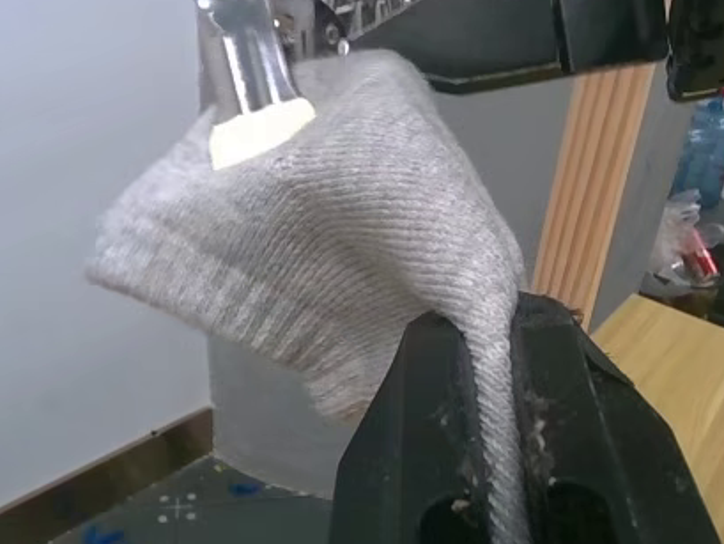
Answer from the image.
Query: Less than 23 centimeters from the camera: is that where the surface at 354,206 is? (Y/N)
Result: Y
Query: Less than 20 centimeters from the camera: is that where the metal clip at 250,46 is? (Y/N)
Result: Y
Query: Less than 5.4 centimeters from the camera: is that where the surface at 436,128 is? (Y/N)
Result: N
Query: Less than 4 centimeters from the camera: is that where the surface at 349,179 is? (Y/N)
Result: N
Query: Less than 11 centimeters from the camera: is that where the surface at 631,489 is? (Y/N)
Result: Y
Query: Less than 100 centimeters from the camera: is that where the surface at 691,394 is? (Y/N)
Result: Y
